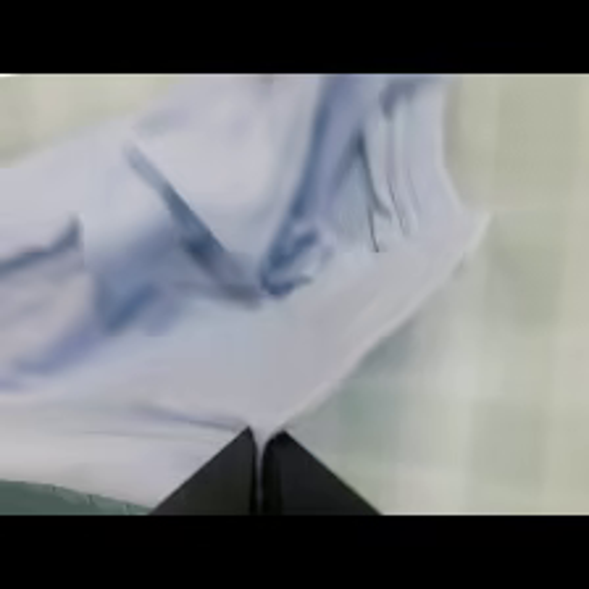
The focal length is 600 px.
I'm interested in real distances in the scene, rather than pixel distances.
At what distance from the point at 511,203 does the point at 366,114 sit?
0.090 meters

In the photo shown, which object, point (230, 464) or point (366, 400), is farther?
point (366, 400)

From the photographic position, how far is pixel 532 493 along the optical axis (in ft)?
1.035

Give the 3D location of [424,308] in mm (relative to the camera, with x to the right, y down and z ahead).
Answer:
(95, -10, 339)

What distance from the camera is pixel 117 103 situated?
0.411m

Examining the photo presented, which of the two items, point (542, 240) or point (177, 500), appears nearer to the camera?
point (177, 500)

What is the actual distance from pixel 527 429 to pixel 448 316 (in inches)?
2.81

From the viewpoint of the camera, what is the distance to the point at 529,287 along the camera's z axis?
0.312 meters

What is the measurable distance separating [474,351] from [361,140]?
0.428 feet

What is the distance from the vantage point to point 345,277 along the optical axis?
347 millimetres

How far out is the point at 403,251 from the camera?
13.30 inches

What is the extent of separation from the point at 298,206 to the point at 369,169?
0.143ft

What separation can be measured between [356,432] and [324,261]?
0.102 m

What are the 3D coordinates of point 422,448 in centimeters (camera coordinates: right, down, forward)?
(9.4, 6.8, 33.9)

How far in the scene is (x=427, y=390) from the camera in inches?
13.30

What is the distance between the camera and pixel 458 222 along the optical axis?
32.6cm

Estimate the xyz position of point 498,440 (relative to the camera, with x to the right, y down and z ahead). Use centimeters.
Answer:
(13.0, 6.0, 32.2)

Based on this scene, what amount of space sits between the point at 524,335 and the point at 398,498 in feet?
0.376

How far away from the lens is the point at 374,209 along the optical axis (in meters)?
0.337

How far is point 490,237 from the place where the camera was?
1.049ft

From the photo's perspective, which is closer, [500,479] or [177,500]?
[177,500]
